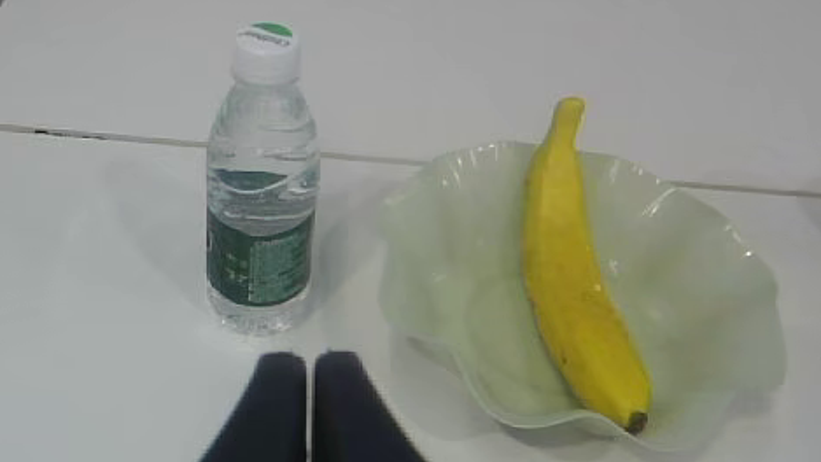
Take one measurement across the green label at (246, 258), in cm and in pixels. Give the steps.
Actual size ≈ 5.3 cm
Edges: (207, 257), (309, 262)
Size in pixels = sqrt((309 - 207)^2 + (262 - 257)^2) = 102 px
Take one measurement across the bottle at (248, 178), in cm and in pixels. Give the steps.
Actual size ≈ 5.4 cm
Edges: (207, 178), (317, 178)
Size in pixels = 317 - 207 = 110 px
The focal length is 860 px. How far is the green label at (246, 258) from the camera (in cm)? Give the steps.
Depth = focal length * actual size / size in pixels = 860 * 5.3 / 102 = 44.7 cm
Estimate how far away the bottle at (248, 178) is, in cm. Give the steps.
Depth = focal length * actual size / size in pixels = 860 * 5.4 / 110 = 42.2 cm
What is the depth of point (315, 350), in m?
0.473
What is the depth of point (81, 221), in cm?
54.3
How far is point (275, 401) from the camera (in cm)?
10.1
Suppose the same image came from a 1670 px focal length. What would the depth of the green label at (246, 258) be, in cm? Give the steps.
Depth = focal length * actual size / size in pixels = 1670 * 5.3 / 102 = 86.8 cm
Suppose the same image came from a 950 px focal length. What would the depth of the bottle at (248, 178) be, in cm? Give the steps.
Depth = focal length * actual size / size in pixels = 950 * 5.4 / 110 = 46.6 cm
